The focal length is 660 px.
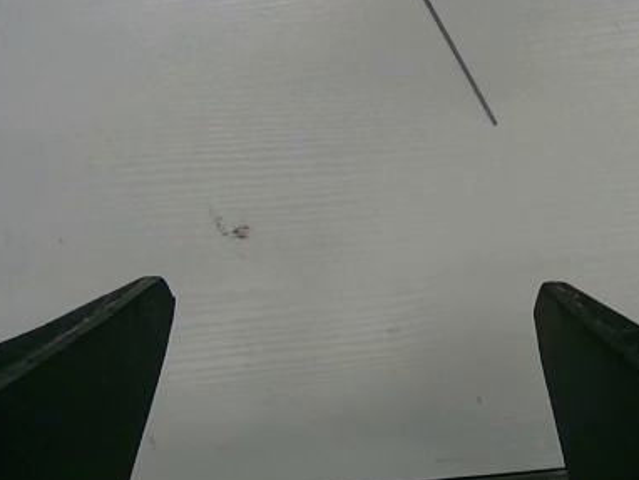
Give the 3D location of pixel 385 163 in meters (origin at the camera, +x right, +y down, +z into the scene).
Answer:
(0.031, -0.035, 0.299)

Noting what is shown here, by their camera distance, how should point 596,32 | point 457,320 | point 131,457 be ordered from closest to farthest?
1. point 131,457
2. point 596,32
3. point 457,320

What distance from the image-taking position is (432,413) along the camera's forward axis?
32.3 centimetres

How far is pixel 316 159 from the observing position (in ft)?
0.986

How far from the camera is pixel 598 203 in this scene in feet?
0.970

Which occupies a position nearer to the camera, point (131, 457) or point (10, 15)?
point (131, 457)

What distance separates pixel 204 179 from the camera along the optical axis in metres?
0.306

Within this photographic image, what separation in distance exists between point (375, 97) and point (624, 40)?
0.378ft

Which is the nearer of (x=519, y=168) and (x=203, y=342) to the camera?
(x=519, y=168)

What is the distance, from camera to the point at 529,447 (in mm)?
324

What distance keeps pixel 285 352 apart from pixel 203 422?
55 mm

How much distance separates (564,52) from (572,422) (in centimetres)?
20.9

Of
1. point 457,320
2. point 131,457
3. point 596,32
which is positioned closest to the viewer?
point 131,457

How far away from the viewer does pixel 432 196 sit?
0.300 meters

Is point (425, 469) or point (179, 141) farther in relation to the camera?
point (425, 469)

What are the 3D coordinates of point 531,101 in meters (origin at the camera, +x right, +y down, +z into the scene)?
(0.096, -0.063, 0.288)

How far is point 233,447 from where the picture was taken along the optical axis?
13.15 inches

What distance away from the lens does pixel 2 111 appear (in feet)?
1.004

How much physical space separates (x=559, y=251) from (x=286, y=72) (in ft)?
0.497

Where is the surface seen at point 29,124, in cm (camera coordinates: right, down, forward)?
(-13.1, -5.3, 30.6)

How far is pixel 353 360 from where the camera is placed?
320mm

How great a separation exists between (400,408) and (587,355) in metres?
0.221

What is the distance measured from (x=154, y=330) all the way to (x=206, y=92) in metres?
0.176
